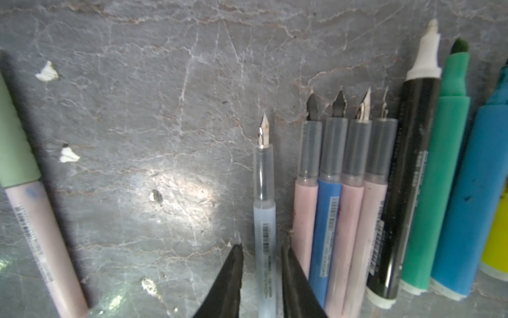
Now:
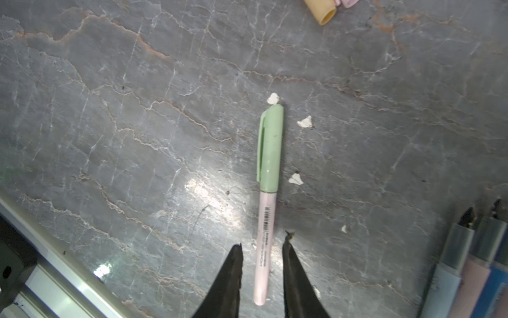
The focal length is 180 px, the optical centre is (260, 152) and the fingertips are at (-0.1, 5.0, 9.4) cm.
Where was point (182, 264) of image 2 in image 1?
out of view
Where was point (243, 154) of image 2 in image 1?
out of view
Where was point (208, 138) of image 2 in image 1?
out of view
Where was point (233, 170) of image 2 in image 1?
out of view
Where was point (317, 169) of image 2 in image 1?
[89, 132]
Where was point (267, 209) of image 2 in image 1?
[18, 209]
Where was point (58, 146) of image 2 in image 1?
out of view
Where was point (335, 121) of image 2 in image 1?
[85, 58]
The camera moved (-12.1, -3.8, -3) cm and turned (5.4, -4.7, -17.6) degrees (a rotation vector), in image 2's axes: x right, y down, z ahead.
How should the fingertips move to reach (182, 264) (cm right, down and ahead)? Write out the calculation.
Match in image 1: out of view, so can't triangulate
Estimated depth ≈ 14.6 cm
Right of the camera ≈ -6.3 cm
Down from the camera ≈ 8.5 cm
Offset = (right, down, depth) − fingertips = (-6.3, 8.5, 14.6) − (-0.1, 5.0, 9.4) = (-6.2, 3.5, 5.2) cm
Would closing now pinch that exact spot? no
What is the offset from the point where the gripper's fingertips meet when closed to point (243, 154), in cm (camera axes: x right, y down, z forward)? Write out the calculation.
Match in image 1: out of view, so can't triangulate
Estimated depth ≈ 14.1 cm
Right of the camera = (x − centre x) × depth ÷ focal length = (243 − 260) × 14.1 ÷ 180 = -1.3 cm
Down from the camera = (y − centre y) × depth ÷ focal length = (154 − 152) × 14.1 ÷ 180 = 0.2 cm
Offset = (right, down, depth) − fingertips = (-1.3, 0.2, 14.1) − (-0.1, 5.0, 9.4) = (-1.2, -4.8, 4.7) cm
Would closing now pinch that exact spot? no
